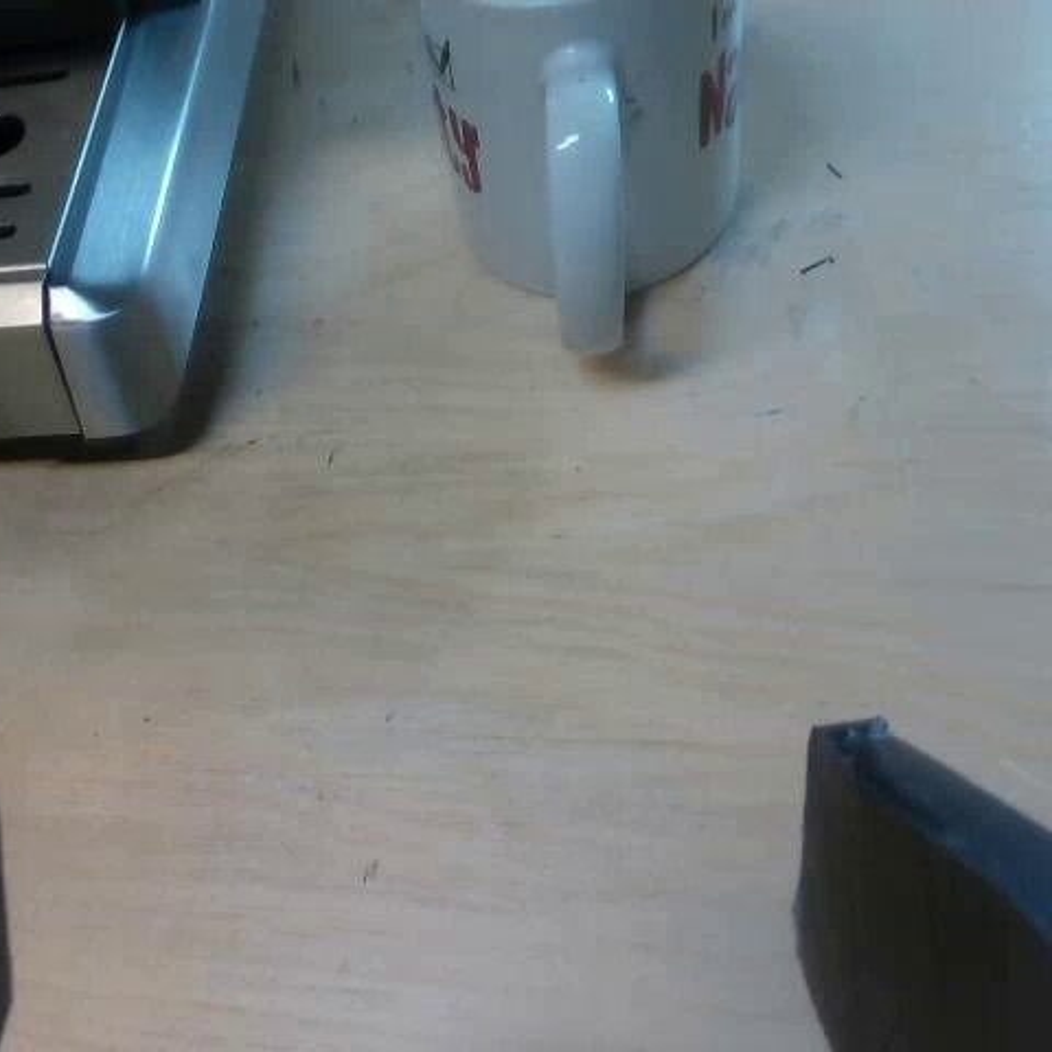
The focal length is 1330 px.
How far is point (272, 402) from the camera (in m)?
0.377
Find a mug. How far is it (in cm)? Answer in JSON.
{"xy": [592, 132], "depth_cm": 29.6}
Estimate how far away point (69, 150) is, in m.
0.367
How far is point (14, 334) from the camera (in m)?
0.339
